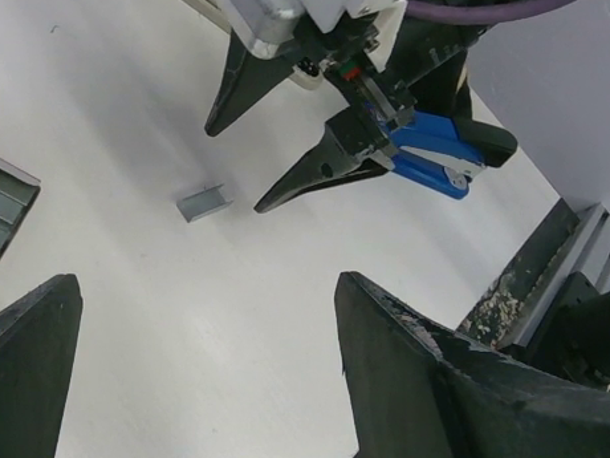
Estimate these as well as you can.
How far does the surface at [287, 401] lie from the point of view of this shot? 311 millimeters
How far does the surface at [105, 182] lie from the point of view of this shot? 302 millimeters
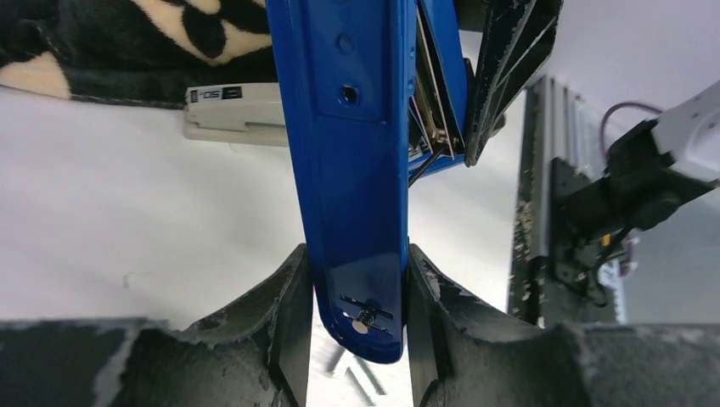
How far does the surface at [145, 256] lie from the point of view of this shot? 254 millimeters
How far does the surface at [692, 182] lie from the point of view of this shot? 342 millimeters
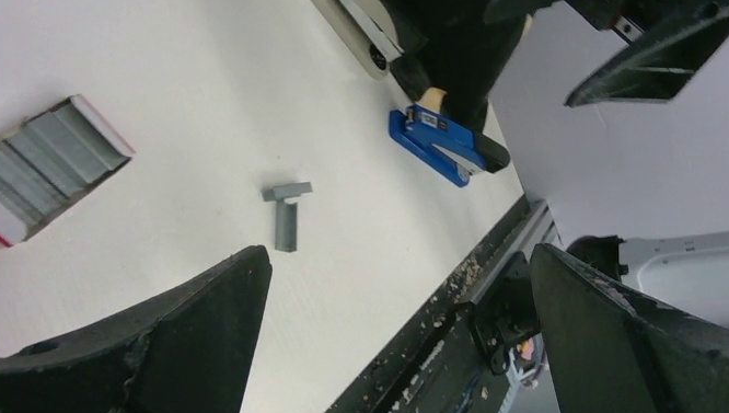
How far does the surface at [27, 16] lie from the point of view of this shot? 245 millimeters
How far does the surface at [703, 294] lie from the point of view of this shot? 429 millimeters
